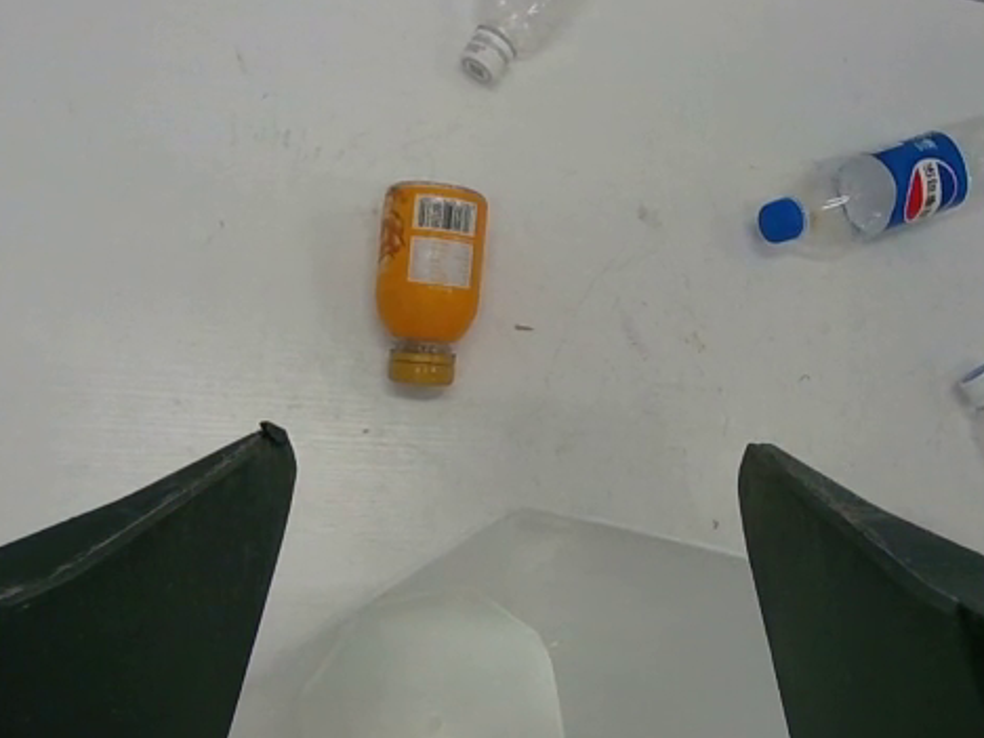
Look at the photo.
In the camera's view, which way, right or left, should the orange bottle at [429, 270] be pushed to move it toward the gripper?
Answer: right
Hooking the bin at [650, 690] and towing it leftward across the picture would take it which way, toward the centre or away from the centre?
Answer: toward the centre
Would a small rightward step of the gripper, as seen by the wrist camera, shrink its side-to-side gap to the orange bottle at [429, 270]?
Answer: no
